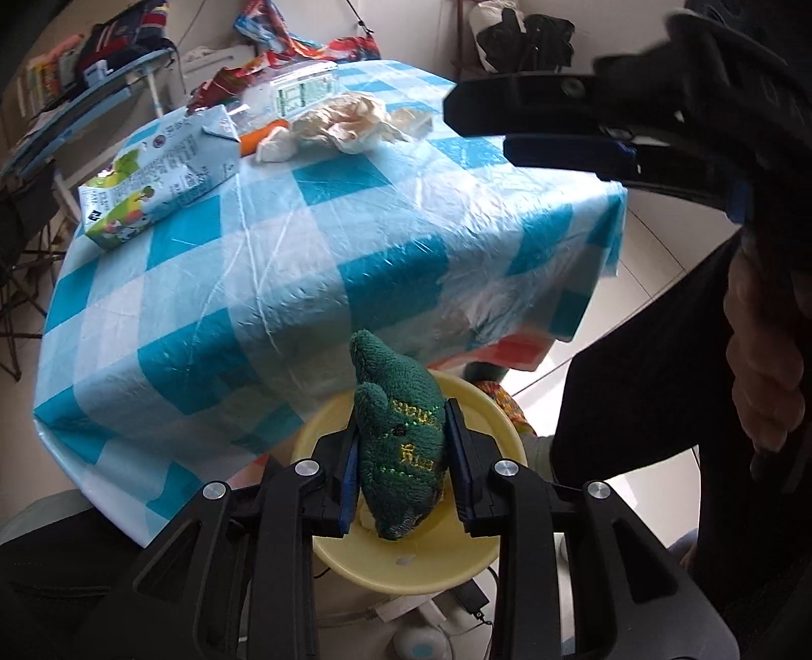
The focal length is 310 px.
Is the green knitted cloth located at [399, 437] more than 61 millimeters in width? Answer in JSON.
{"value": false}
Which is further into the scene, the green knitted cloth located at [399, 437] or the yellow bin located at [406, 564]? Answer in JSON.
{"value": "yellow bin"}
